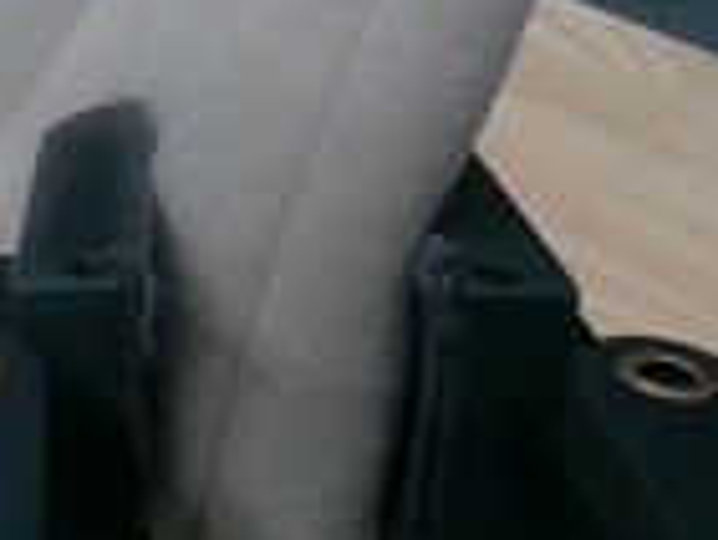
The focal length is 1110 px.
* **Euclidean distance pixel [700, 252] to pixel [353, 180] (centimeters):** 32.6
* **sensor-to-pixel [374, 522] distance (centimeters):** 9.3
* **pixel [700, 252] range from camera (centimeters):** 39.1
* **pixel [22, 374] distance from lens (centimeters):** 6.8
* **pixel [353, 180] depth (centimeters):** 8.4
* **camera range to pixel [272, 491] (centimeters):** 8.9
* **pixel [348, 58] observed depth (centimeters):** 8.3
